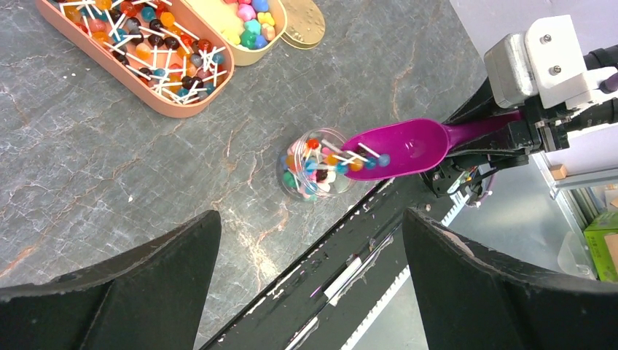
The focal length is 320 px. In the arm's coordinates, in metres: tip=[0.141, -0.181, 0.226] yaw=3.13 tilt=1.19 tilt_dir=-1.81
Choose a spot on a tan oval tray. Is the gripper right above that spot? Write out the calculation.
Tan oval tray: at (173, 109)
Going straight down, the gripper lands at: (211, 238)
Gap right in the picture ≈ -0.053 m
Gap up in the picture ≈ 0.124 m
Picture right, in the arm's axes = (cos(yaw), sin(yaw)) = (cos(3.13), sin(3.13)) = (-1.000, 0.012)
Picture up, in the arm's axes = (-sin(yaw), cos(yaw)) = (-0.012, -1.000)
Move = gap right × picture right + gap up × picture up = -0.053 × (-1.000, 0.012) + 0.124 × (-0.012, -1.000) = (0.052, -0.125) m
New position = tip + move = (0.141, -0.181) + (0.052, -0.125) = (0.193, -0.306) m
Distance to move = √(0.052² + (-0.125)²) = 0.135 m
Lined up (within 0.02 m)? 0.135 ≥ 0.02, so no
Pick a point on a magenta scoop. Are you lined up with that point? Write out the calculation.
Magenta scoop: at (417, 141)
Going straight down, the gripper lands at: (211, 238)
Gap right in the picture ≈ 0.197 m
Gap up in the picture ≈ 0.106 m
Picture right, in the arm's axes = (cos(yaw), sin(yaw)) = (cos(3.13), sin(3.13)) = (-1.000, 0.012)
Picture up, in the arm's axes = (-sin(yaw), cos(yaw)) = (-0.012, -1.000)
Move = gap right × picture right + gap up × picture up = 0.197 × (-1.000, 0.012) + 0.106 × (-0.012, -1.000) = (-0.198, -0.104) m
New position = tip + move = (0.141, -0.181) + (-0.198, -0.104) = (-0.057, -0.285) m
Distance to move = √((-0.198)² + (-0.104)²) = 0.224 m
Lined up (within 0.02 m)? 0.224 ≥ 0.02, so no
